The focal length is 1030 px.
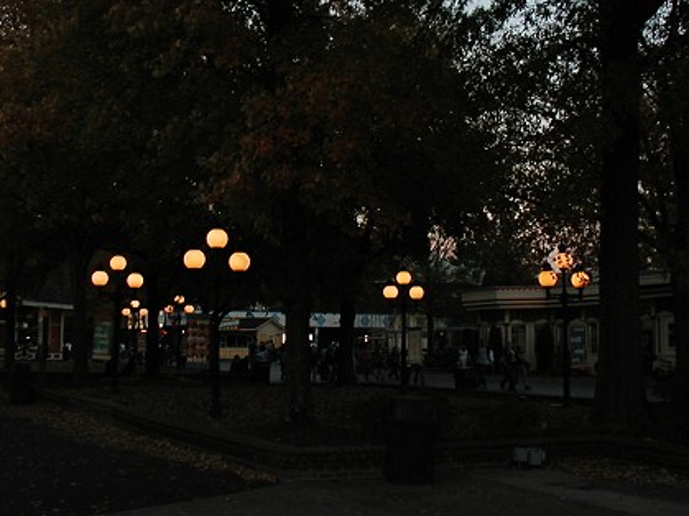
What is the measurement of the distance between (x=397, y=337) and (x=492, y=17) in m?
56.8

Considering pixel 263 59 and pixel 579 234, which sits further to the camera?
pixel 579 234

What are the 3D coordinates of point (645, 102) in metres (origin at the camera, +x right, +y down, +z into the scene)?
(6.55, -3.39, 22.64)

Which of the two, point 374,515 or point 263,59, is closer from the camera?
point 374,515

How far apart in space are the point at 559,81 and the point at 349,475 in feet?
26.1

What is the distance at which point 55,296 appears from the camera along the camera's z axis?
61464 mm

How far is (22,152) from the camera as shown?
2406 centimetres

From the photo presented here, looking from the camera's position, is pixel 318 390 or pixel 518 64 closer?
pixel 518 64

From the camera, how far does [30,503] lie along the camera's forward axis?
10.7 m

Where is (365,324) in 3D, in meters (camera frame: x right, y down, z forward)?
(1.46, 4.59, 71.21)

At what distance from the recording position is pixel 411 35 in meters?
16.7

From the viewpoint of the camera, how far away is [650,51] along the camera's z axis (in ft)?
52.8

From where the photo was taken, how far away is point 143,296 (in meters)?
57.3

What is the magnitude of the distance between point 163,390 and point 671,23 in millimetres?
17069

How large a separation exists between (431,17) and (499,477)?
280 inches

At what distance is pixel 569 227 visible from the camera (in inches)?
872

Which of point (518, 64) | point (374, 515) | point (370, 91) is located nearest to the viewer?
point (374, 515)

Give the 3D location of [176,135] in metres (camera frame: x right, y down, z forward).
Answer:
(-2.59, -1.89, 15.76)

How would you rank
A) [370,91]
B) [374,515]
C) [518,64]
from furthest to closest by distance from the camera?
1. [518,64]
2. [370,91]
3. [374,515]

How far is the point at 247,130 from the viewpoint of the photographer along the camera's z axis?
15.6 metres

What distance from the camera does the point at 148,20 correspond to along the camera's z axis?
587 inches

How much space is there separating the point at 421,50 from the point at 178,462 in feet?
23.5

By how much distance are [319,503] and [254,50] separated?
718 cm
